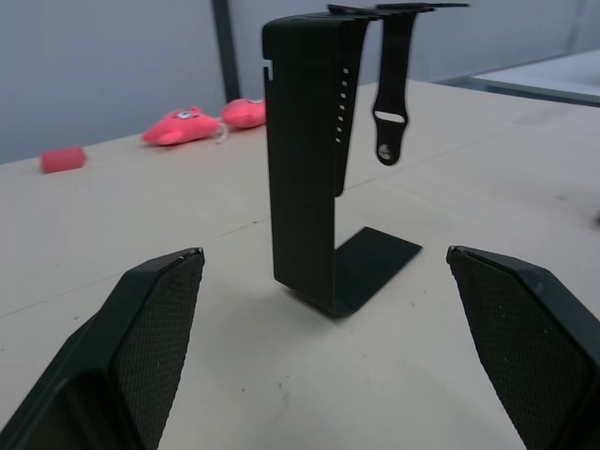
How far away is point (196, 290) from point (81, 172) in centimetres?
48.8

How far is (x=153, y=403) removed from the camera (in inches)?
2.67

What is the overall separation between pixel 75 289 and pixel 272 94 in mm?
218

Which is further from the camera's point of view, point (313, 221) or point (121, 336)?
point (313, 221)

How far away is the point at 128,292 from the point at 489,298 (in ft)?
0.250

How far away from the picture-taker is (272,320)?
240mm

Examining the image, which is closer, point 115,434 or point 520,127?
point 115,434

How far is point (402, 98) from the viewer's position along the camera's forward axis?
0.228 m

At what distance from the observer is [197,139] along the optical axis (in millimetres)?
580

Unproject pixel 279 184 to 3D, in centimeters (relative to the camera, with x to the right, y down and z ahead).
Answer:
(-1.1, -2.3, 20.9)

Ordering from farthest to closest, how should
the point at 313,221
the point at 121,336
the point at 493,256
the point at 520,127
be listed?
1. the point at 520,127
2. the point at 313,221
3. the point at 493,256
4. the point at 121,336

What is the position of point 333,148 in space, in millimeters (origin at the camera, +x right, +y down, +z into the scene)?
(17, -37, 179)

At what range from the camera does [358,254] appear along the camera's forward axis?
295mm

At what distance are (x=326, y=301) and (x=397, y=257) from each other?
8.8 centimetres

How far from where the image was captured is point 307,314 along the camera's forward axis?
0.243 metres

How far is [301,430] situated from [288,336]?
0.060 meters

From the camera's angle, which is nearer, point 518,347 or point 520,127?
point 518,347

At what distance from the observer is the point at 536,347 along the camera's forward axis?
0.066 metres

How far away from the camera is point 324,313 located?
24.3 centimetres

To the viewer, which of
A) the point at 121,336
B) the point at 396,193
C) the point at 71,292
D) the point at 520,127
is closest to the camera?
the point at 121,336

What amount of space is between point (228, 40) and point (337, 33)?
69.7 cm

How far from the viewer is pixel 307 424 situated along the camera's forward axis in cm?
17.9

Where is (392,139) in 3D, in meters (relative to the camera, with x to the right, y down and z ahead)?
(0.062, -0.057, 0.244)
